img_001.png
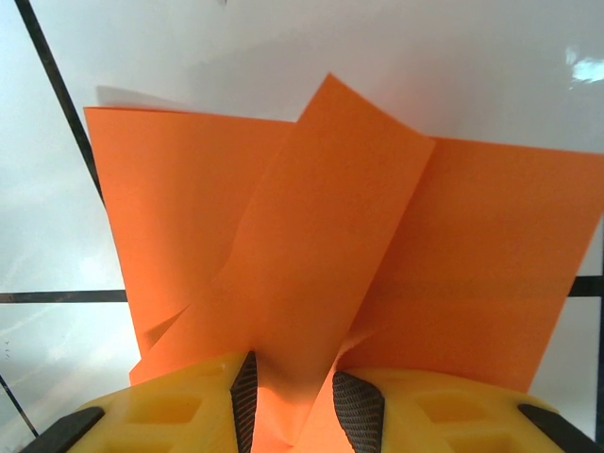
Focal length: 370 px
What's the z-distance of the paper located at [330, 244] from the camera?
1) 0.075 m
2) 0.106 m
1
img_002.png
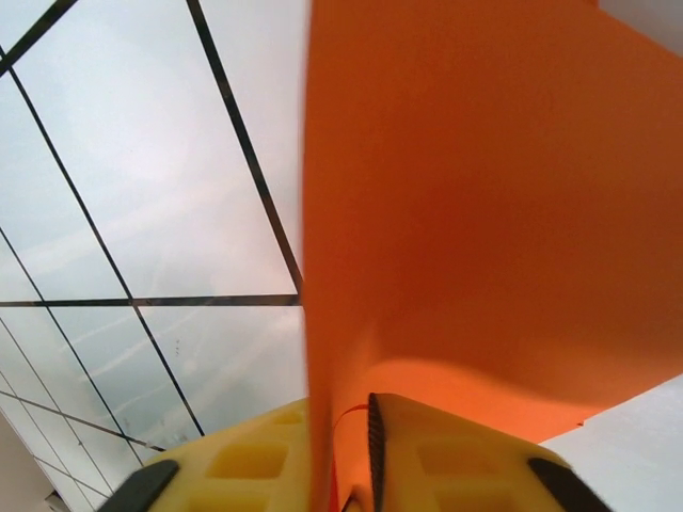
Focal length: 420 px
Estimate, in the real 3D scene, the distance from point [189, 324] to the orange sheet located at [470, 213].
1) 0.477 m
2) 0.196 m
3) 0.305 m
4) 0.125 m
4
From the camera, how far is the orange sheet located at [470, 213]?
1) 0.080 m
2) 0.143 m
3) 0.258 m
1
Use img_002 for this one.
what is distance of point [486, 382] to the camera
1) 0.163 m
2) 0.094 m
2
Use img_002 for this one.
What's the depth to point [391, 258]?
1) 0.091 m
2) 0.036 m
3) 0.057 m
1
